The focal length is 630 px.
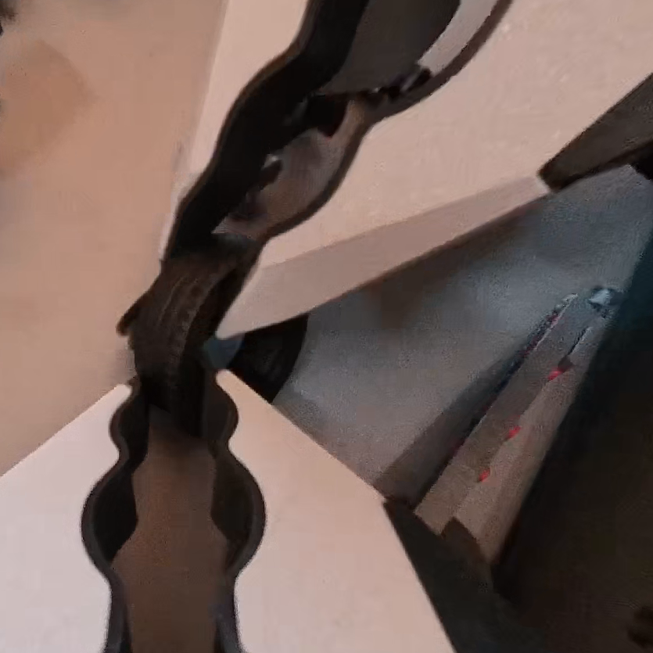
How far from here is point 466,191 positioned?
10.3 cm

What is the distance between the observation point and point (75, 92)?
174 mm

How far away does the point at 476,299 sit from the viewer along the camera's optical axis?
19.8 cm

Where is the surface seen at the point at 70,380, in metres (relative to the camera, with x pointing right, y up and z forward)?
(-0.063, -0.013, 0.147)

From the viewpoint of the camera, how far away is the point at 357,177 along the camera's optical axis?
11.0 centimetres

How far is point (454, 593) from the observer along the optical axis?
81 mm

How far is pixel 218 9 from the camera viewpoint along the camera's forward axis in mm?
199

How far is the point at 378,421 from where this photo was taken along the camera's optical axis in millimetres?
174

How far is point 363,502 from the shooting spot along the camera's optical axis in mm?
95

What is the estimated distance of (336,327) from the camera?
0.588ft
